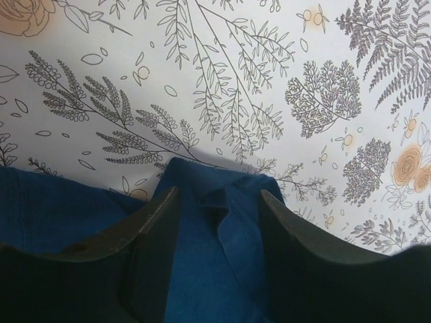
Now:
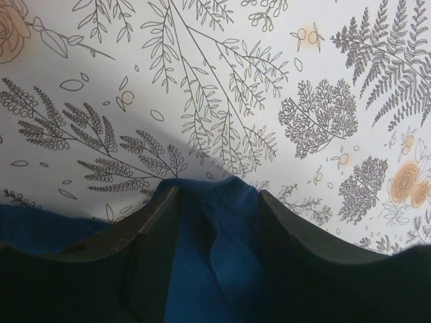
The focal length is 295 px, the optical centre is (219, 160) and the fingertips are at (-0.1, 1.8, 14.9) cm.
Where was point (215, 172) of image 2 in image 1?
[225, 148]
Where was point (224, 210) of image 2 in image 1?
[233, 187]
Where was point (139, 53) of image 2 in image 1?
[154, 30]
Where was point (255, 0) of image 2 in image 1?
out of view
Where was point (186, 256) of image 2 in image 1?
[197, 229]
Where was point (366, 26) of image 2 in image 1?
[369, 9]
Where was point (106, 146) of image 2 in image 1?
[123, 120]
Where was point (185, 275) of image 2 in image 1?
[196, 248]
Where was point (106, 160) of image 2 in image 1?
[123, 133]
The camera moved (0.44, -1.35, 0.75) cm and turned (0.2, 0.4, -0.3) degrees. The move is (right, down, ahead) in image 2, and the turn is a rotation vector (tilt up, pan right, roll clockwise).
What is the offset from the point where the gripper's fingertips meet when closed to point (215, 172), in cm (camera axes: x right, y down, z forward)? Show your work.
In image 1: (225, 148)
Lens distortion: small
Without the rotation = (225, 148) rotated by (-0.2, -0.4, 0.3) degrees = (223, 149)
Parallax in y = 149 - 172 = -23 px
Pixels from centre = 149 - 160 = -11 px
Depth = (focal length * move down - pixels from centre * move ahead) / parallax = (295 * (-1.35) - (-11) * 0.75) / (-23) = (-398.25 - (-8.25)) / (-23) = -390 / (-23) = 17.0 cm
Right of the camera = (x - centre x) * depth / focal length = (215 - 219) * 17.0 / 295 = -0.2 cm
Down from the camera = (y - centre y) * depth / focal length = (172 - 160) * 17.0 / 295 = 0.7 cm
Offset = (right, down, depth) - fingertips = (-0.2, 0.7, 17.0) - (-0.1, 1.8, 14.9) = (-0.1, -1.1, 2.1) cm
Between the fingers? no
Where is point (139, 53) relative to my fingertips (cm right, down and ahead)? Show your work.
In image 1: (154, 30)
Lens distortion: small
Without the rotation = (154, 30) rotated by (-0.2, -0.4, 0.3) degrees = (153, 31)
Parallax in y = 31 - 53 = -22 px
Pixels from centre = 31 - 160 = -129 px
Depth = (focal length * move down - pixels from centre * move ahead) / parallax = (295 * (-1.35) - (-129) * 0.75) / (-22) = (-398.25 - (-96.75)) / (-22) = -301.5 / (-22) = 13.7 cm
Right of the camera = (x - centre x) * depth / focal length = (139 - 219) * 13.7 / 295 = -3.7 cm
Down from the camera = (y - centre y) * depth / focal length = (53 - 160) * 13.7 / 295 = -5.0 cm
Offset = (right, down, depth) - fingertips = (-3.7, -5.0, 13.7) - (-0.1, 1.8, 14.9) = (-3.6, -6.8, -1.2) cm
Between the fingers? no
